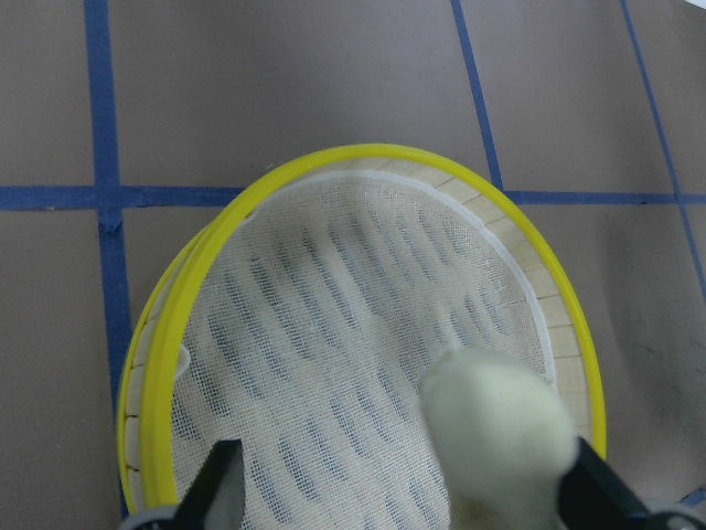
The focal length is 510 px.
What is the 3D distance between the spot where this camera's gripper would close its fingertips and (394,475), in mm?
98

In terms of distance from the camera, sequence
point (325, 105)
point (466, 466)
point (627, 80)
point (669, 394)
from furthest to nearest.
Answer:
point (627, 80) → point (669, 394) → point (325, 105) → point (466, 466)

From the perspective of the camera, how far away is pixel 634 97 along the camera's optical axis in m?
0.467

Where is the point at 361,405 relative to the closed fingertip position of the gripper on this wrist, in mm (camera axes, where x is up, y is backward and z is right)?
(-10, -86, -10)

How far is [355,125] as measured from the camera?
11.81 inches

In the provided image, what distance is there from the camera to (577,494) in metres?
0.131

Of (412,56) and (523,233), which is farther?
(412,56)

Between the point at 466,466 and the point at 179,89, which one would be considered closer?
the point at 466,466

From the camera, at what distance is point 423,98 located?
332 mm

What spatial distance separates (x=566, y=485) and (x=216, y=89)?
23.1 cm

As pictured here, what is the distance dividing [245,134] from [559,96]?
27.1 cm

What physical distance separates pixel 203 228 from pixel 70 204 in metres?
0.056

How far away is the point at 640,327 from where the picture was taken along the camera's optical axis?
0.395 metres

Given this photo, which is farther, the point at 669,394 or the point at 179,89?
the point at 669,394

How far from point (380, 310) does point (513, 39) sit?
26.2 centimetres

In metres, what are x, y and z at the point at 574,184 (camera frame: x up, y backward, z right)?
(0.061, -0.392, 0.166)

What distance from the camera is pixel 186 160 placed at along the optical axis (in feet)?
0.802

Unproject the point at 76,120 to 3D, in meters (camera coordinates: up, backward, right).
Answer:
(0.063, -0.224, -0.124)

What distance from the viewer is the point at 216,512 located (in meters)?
0.118

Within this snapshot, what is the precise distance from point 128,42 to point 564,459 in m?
0.252

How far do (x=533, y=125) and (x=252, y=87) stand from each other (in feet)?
0.718

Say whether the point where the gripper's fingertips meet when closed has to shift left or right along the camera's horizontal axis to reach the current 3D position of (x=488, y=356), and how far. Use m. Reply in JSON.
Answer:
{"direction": "right", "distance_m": 0.031}

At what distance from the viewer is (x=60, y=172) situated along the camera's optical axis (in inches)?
8.51

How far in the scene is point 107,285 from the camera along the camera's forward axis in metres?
0.216

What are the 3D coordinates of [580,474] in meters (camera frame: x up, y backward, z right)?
(-0.053, -0.129, 0.056)

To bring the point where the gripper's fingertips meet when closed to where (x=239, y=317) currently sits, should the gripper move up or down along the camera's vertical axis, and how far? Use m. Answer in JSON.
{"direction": "up", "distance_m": 0.035}

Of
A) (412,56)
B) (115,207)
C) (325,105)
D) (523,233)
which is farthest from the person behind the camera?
(412,56)
